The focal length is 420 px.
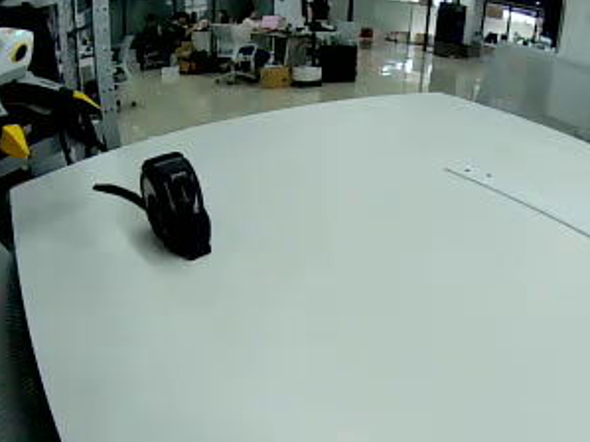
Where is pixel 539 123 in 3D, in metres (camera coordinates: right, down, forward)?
(0.698, -0.315, 1.055)

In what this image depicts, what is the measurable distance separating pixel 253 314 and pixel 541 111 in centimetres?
111.9

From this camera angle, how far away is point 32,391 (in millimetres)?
269

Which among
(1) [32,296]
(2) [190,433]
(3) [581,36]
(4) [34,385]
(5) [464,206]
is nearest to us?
(2) [190,433]

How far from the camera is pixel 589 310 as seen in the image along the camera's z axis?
32.8 centimetres

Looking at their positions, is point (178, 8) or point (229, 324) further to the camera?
point (178, 8)

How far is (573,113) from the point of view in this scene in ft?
3.187

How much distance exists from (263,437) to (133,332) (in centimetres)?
14.3

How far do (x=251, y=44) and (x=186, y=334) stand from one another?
4979 mm

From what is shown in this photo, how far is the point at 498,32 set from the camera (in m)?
5.488

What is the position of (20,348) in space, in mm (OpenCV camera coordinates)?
(-251, 102, 308)

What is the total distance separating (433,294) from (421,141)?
48.3cm

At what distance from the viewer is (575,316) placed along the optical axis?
1.052ft

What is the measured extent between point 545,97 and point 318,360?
1.146 metres

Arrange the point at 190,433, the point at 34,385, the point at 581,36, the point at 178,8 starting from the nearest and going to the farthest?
the point at 190,433 < the point at 34,385 < the point at 581,36 < the point at 178,8

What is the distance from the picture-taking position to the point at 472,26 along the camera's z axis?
18.560ft

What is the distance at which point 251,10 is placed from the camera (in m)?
5.875

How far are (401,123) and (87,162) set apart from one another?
63.0 centimetres

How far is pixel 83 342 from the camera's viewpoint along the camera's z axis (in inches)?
11.70

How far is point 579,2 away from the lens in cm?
408.9

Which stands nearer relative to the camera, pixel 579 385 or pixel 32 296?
pixel 579 385

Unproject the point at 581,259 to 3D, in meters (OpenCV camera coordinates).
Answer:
(0.335, 0.031, 0.410)

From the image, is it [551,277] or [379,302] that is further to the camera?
[551,277]
